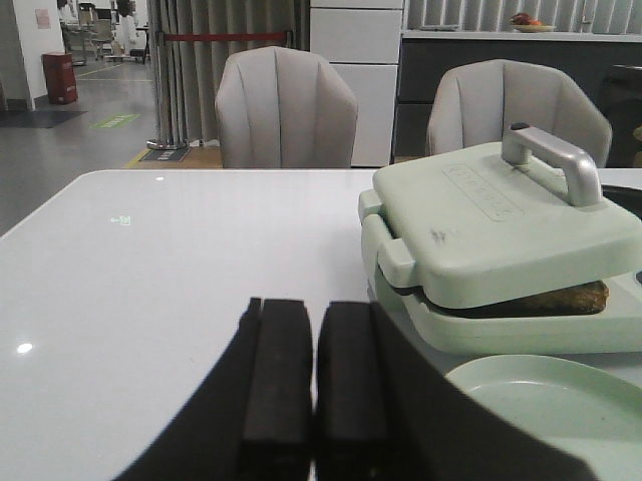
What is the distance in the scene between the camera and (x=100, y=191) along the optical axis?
77.9 cm

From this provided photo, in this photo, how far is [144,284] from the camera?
1.693 ft

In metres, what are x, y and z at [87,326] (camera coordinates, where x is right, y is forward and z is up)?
(-0.210, 0.445, -0.097)

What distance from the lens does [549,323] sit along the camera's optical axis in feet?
1.199

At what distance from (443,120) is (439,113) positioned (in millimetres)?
22

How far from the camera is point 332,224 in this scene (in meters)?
0.675

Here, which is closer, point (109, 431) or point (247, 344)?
point (247, 344)

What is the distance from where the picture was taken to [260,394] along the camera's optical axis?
8.1 centimetres

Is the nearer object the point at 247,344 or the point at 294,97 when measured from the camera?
the point at 247,344

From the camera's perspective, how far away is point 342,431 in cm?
7.7

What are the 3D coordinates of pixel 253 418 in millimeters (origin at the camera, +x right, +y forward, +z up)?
(-11, 76, -31)

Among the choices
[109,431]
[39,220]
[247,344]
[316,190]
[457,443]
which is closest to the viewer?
[457,443]

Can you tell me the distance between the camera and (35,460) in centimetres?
31.2

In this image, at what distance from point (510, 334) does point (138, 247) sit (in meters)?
0.430

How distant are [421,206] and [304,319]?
360 millimetres

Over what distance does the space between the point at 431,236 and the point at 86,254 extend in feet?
1.329

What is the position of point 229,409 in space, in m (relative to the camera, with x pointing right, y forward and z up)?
(-0.014, 0.074, -0.029)

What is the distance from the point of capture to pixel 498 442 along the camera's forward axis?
6.5cm

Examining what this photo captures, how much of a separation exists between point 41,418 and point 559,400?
0.367 meters

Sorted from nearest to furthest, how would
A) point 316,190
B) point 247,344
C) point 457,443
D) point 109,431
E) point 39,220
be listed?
point 457,443 < point 247,344 < point 109,431 < point 39,220 < point 316,190

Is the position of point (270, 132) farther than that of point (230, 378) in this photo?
Yes

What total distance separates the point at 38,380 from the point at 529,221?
1.303 ft

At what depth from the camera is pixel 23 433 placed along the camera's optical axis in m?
0.331
